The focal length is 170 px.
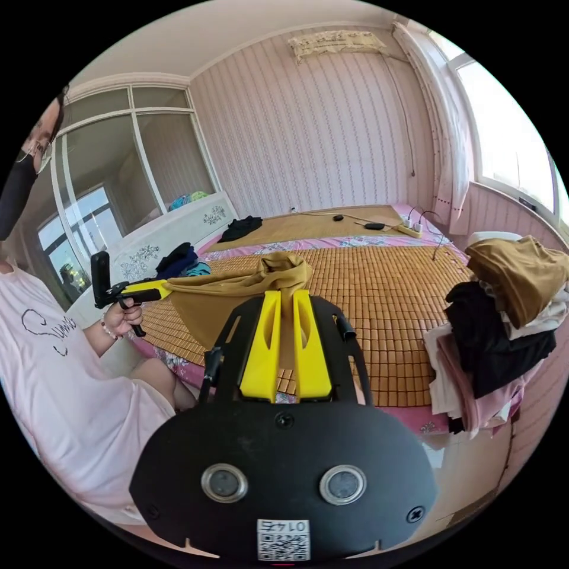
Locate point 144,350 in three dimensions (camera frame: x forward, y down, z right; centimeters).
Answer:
(78.5, 37.6, -88.7)

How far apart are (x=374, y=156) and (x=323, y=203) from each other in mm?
918

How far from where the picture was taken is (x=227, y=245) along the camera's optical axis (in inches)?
71.59

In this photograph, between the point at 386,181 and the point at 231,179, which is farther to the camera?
the point at 231,179

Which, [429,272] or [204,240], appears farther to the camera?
[204,240]

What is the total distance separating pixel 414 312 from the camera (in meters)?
0.546

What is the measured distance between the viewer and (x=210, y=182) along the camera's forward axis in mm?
2065

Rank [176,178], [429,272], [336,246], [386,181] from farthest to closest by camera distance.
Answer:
[176,178] > [386,181] > [336,246] > [429,272]

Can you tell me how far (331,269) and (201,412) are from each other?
3.064 ft

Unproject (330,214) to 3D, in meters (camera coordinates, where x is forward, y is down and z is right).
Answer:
(1.759, -0.874, 0.518)

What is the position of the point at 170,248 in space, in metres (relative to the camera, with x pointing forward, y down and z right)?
(1.555, -0.474, -1.271)

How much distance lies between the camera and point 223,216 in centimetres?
225.2

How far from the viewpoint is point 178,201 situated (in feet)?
6.232

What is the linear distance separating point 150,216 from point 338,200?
92.25 inches

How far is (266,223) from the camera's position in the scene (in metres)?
2.118

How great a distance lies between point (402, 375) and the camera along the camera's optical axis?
392mm

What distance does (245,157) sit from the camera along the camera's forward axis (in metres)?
1.839

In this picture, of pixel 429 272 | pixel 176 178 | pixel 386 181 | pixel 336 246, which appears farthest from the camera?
pixel 176 178

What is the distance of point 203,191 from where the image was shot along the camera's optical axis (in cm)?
214.7

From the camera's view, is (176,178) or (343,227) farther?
(176,178)

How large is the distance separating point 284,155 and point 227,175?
0.928 metres

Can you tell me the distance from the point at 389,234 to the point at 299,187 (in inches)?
55.84

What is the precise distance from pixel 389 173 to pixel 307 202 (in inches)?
45.77
